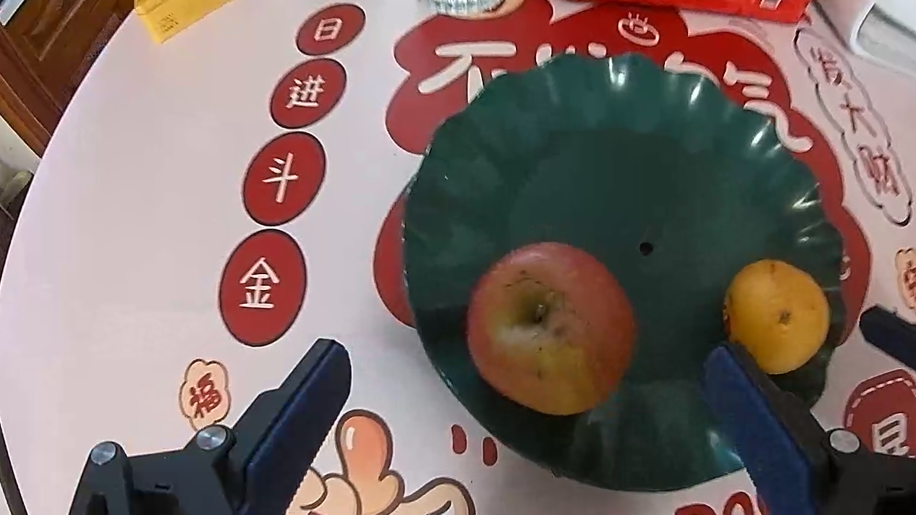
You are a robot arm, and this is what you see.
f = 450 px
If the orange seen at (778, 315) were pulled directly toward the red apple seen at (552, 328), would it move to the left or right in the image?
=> left
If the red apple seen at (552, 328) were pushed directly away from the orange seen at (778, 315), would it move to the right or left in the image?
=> left
